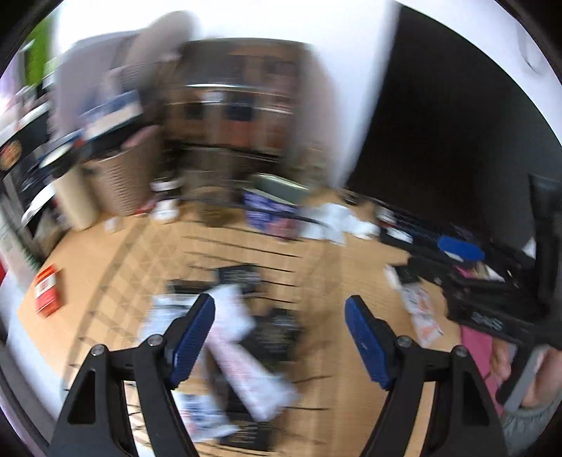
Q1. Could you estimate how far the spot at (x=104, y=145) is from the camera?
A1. approximately 25.3 cm

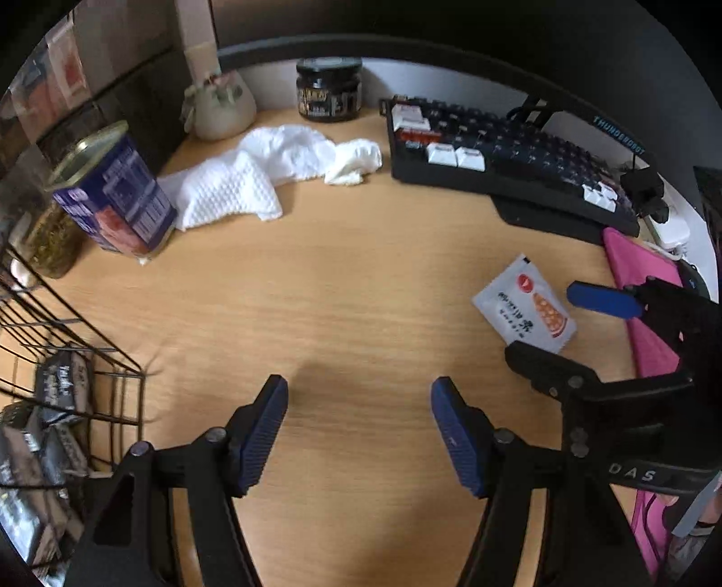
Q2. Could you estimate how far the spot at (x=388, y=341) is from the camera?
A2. approximately 14.1 cm

